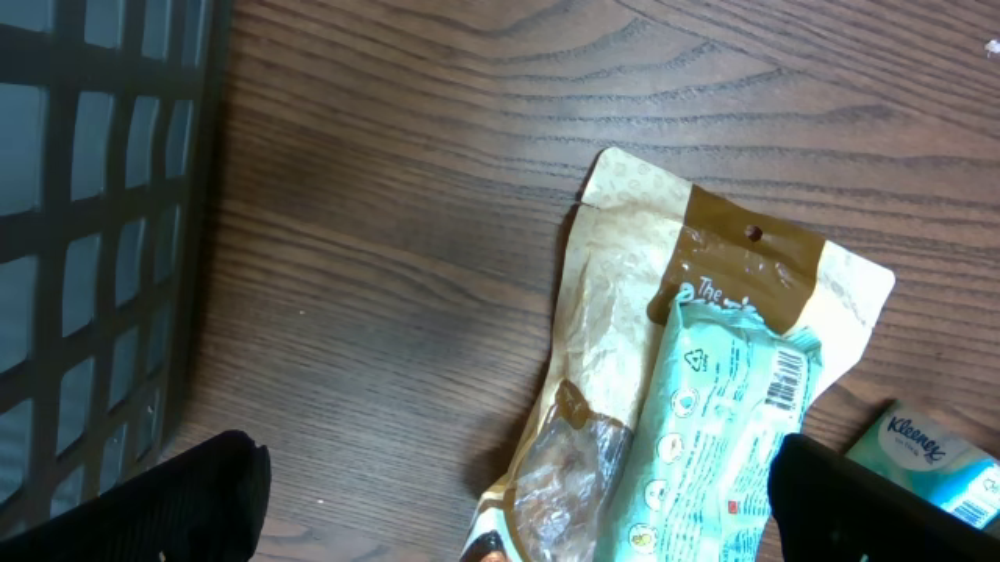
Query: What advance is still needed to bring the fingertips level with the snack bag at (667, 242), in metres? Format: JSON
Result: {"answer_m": 0.129}
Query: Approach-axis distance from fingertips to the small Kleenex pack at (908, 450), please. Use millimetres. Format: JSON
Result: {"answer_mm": 103}
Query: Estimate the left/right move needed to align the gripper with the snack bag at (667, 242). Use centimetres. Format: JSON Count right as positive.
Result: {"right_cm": 7.0}
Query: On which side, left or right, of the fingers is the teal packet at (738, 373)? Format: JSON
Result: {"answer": "right"}
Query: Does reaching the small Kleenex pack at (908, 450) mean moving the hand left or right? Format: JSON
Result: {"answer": "right"}
